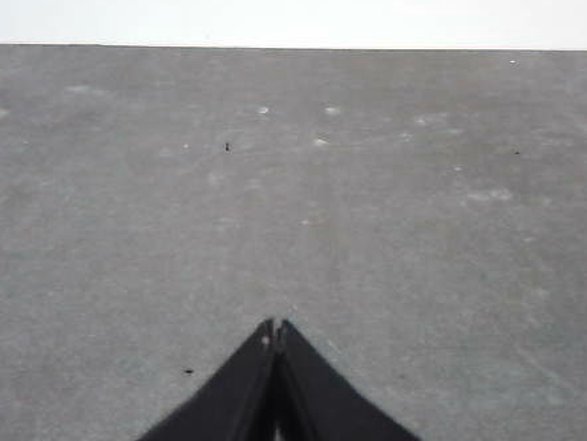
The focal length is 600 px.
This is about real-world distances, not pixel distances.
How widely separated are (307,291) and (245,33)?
1.545 ft

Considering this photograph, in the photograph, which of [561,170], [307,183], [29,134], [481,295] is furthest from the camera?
[29,134]

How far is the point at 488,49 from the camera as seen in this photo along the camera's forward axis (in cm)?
73.1

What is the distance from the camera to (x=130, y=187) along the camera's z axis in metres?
0.426

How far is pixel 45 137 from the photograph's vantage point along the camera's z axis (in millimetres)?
494

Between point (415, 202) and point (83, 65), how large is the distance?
417mm

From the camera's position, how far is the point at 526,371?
288mm

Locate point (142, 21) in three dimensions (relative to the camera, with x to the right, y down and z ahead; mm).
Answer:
(-177, -234, 706)

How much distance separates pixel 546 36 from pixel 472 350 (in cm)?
56.4

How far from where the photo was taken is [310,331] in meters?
0.305

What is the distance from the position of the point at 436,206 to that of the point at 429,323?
0.404 feet

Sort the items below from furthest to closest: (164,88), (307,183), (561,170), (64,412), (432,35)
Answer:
(432,35), (164,88), (561,170), (307,183), (64,412)

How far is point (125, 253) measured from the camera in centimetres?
35.8

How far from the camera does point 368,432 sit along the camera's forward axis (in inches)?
3.32

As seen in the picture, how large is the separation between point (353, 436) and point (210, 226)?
31.0cm

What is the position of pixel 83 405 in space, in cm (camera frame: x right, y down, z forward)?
(-9.1, 8.1, 26.1)

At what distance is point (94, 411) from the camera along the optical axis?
25.8cm

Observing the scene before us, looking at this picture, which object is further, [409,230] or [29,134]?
[29,134]

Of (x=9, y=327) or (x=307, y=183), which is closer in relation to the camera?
(x=9, y=327)

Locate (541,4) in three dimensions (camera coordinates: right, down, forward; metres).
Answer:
(0.289, -0.253, 0.717)

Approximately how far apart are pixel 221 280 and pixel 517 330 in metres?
0.159

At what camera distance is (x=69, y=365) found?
27.9 cm

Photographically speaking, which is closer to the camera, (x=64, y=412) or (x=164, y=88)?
(x=64, y=412)
